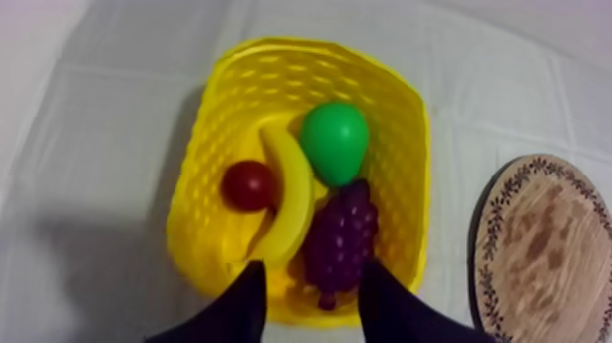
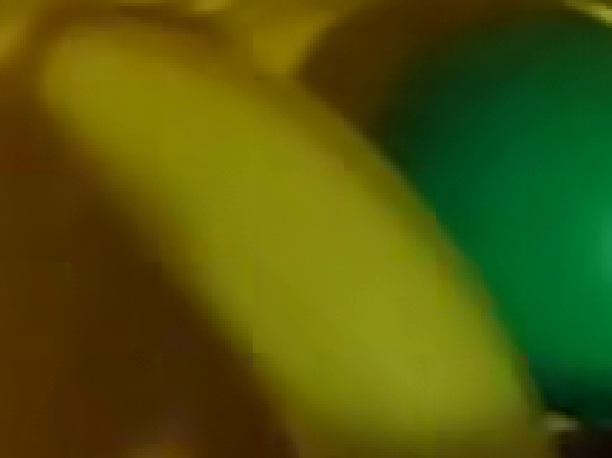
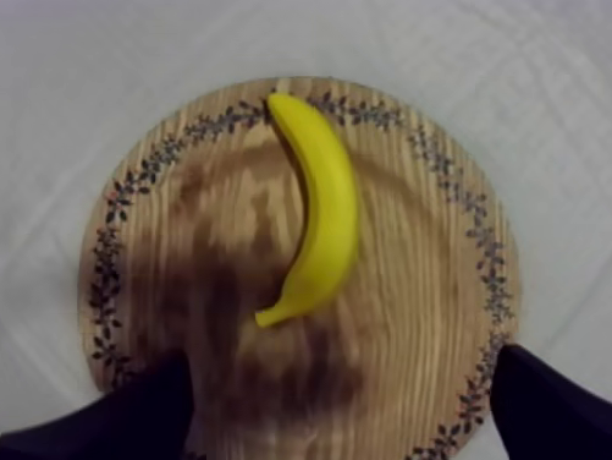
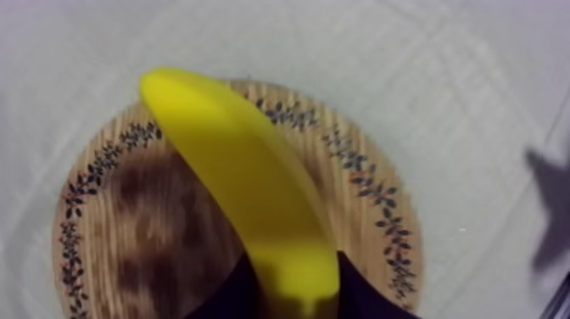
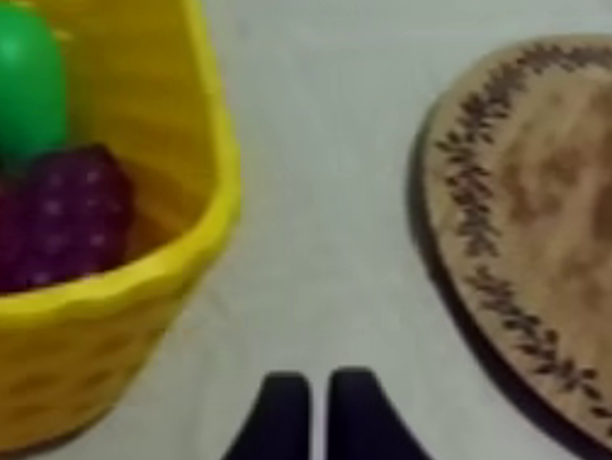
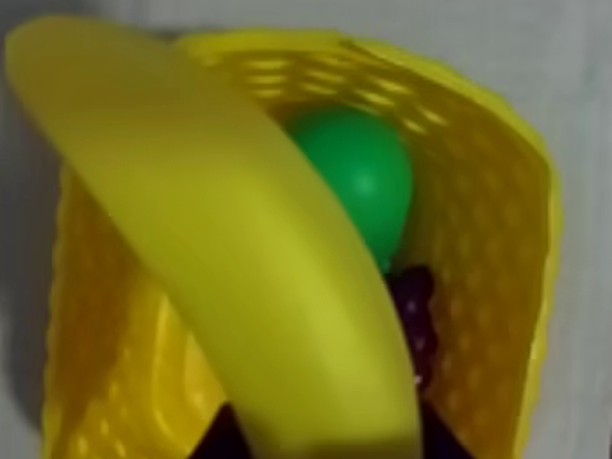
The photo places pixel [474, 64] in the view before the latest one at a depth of 49.8 cm.
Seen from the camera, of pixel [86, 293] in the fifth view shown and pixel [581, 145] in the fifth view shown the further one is pixel [581, 145] in the fifth view shown.
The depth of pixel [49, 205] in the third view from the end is 24.6 cm.
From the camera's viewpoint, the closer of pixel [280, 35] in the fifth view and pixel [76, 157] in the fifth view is pixel [76, 157] in the fifth view.
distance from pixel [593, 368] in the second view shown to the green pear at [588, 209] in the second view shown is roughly 2.5 cm
